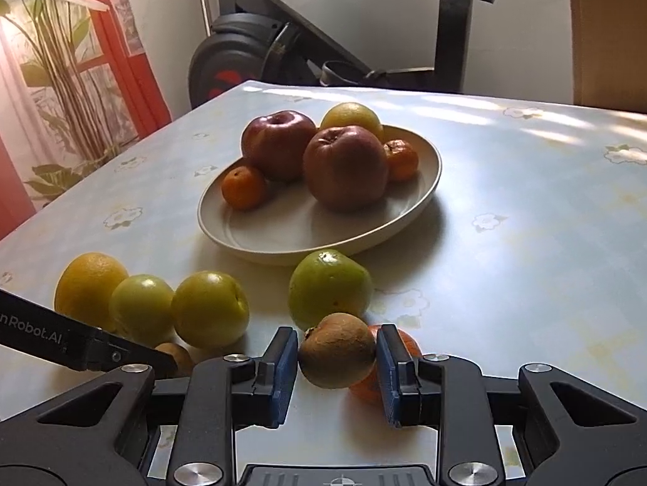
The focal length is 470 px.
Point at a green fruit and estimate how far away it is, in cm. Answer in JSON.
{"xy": [328, 283], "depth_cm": 24.7}
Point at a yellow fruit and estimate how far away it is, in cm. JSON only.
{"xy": [349, 113], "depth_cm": 39.4}
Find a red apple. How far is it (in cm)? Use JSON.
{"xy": [272, 141], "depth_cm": 38.2}
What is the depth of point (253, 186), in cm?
38.4
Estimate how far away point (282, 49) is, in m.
1.03
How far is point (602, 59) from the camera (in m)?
0.45
